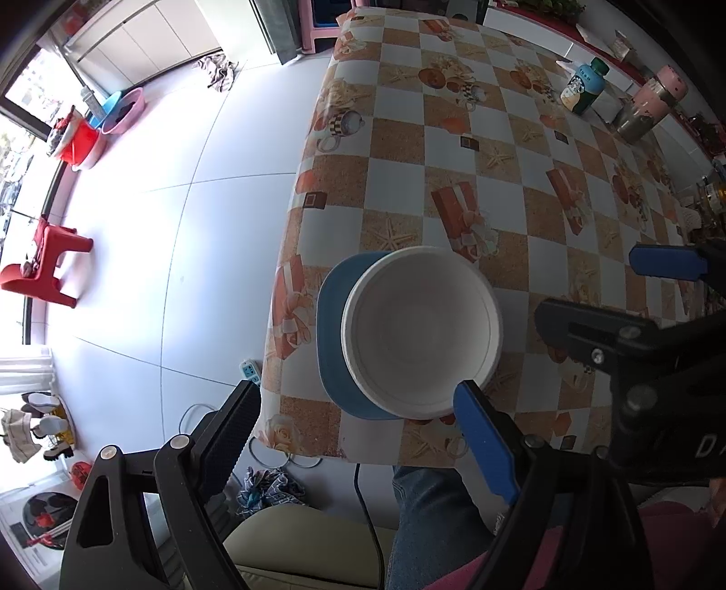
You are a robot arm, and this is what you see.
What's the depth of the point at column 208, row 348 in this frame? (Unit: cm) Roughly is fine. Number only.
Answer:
80
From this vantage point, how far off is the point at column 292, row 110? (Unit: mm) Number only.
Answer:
859
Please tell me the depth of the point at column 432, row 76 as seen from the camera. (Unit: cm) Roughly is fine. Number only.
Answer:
29
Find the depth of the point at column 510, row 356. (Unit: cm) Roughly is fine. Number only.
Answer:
26
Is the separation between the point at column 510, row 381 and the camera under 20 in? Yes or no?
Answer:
Yes
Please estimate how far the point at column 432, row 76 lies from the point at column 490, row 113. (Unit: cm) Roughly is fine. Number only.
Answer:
10
